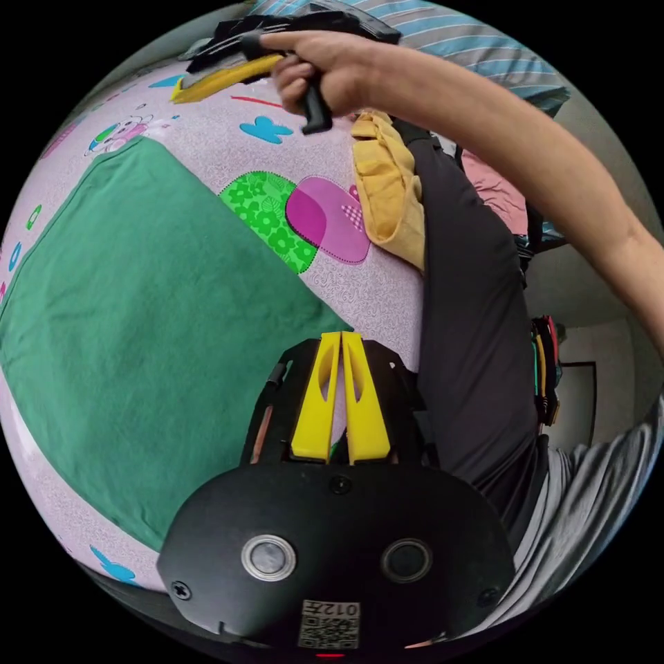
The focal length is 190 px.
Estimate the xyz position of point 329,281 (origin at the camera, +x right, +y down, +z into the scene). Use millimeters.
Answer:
(-8, -65, 218)

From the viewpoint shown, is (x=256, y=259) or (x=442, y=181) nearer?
(x=256, y=259)

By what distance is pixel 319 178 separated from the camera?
23.2cm

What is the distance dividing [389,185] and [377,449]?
35.2 cm

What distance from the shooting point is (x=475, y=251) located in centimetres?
22.3

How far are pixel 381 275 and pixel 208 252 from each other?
22.0cm

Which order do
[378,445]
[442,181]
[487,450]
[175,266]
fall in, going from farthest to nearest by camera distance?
[442,181] > [487,450] > [175,266] > [378,445]

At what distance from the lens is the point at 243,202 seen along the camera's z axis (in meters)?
0.169

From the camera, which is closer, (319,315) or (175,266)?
(175,266)

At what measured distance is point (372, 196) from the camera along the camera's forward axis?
0.837 feet

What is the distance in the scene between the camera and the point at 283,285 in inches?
6.73

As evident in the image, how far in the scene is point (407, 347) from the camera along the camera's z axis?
10.97 inches

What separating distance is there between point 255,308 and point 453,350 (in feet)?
0.745

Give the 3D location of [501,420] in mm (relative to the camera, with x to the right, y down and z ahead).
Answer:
(204, 102, 173)

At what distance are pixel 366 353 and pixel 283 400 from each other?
52 mm

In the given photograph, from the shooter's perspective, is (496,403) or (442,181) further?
(442,181)

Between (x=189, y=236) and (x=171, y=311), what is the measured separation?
66 millimetres

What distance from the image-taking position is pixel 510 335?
186 mm

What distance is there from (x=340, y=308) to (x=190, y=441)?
0.198 metres

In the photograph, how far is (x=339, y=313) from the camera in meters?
0.219

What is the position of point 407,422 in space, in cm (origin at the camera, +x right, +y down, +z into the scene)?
(2.9, 3.4, 7.0)

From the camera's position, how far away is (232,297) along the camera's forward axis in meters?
0.143

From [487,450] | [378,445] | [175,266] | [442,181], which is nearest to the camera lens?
[378,445]
